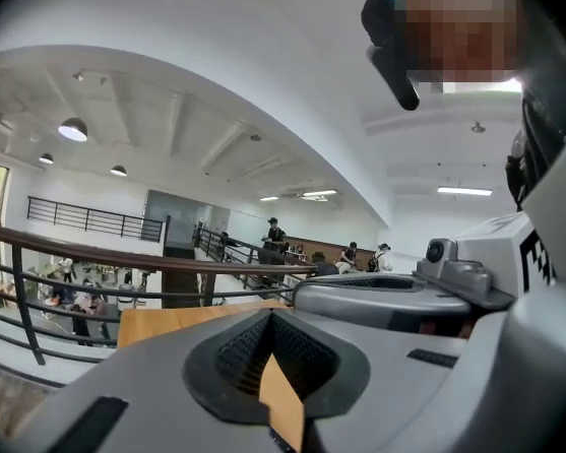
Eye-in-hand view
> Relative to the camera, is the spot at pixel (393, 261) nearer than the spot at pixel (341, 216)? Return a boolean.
True
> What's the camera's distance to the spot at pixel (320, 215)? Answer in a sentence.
In camera coordinates, the spot at pixel (320, 215) has a depth of 4.95 metres.
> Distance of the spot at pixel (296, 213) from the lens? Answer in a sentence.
Measured from the camera, the spot at pixel (296, 213) is 5.56 metres away.
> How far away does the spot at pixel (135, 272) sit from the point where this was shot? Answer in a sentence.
Seen from the camera, the spot at pixel (135, 272) lies at a depth of 3.90 metres.
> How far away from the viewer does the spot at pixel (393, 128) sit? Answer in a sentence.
The distance between the lens and the spot at pixel (393, 128) is 1.82 metres.
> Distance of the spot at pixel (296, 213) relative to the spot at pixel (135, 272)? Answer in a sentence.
Going straight from the spot at pixel (135, 272) to the spot at pixel (296, 213) covers 6.22 metres.
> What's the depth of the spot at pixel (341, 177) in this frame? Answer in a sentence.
Seen from the camera, the spot at pixel (341, 177) lies at a depth of 1.63 metres.
